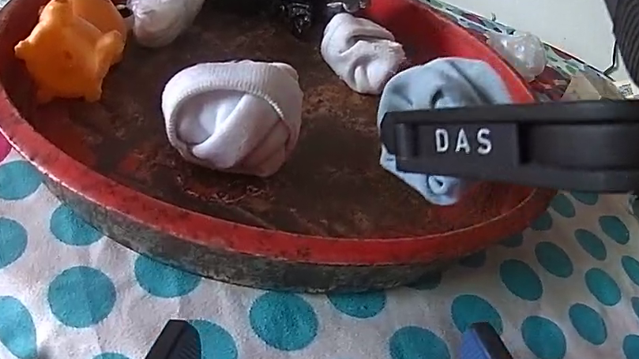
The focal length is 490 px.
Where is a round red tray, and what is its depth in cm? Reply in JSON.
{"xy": [329, 223], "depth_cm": 20.9}
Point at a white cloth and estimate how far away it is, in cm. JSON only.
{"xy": [233, 117], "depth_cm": 18.7}
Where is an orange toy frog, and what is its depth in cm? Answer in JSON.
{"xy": [66, 52], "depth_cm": 19.4}
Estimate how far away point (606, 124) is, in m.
0.083
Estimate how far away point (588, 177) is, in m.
0.088
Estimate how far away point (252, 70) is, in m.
0.193
